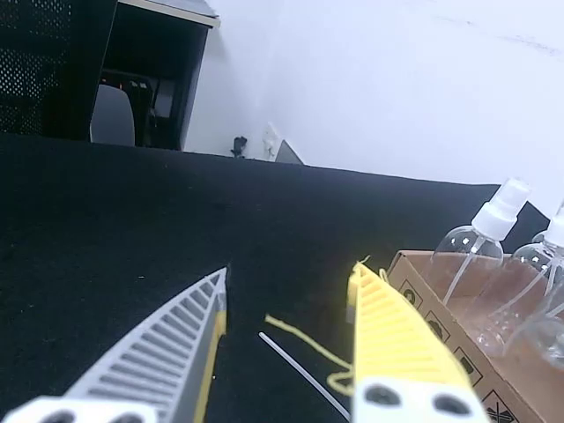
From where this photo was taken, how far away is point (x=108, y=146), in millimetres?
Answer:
The camera is 445 mm from point (x=108, y=146).
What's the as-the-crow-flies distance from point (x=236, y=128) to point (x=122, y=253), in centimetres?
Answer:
My estimate is 183 cm.
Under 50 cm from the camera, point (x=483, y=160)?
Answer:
No
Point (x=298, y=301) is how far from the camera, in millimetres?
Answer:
It's roughly 324 mm from the lens.
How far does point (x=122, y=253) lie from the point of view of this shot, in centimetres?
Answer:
Around 31 cm.
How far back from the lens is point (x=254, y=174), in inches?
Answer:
Approximately 19 in.
